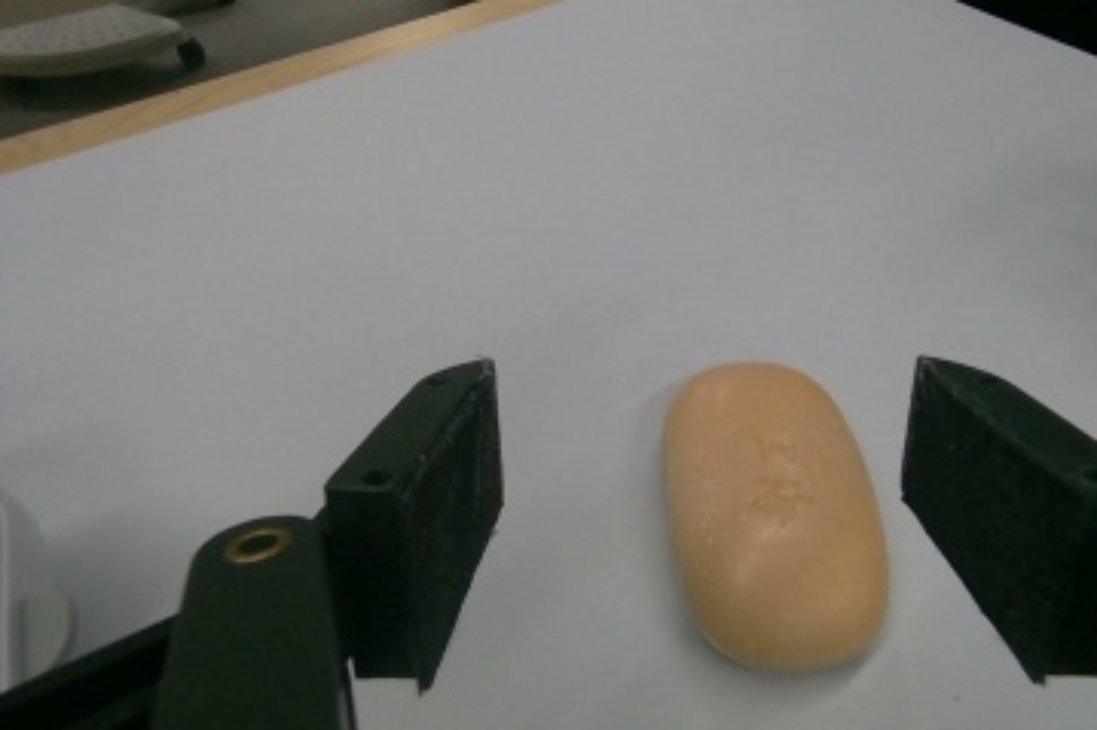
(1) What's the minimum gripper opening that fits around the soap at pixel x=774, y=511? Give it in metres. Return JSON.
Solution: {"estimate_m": 0.055}
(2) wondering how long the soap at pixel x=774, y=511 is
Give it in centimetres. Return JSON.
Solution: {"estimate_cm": 8.7}
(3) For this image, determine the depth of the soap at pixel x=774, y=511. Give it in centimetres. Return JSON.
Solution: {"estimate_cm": 17.0}
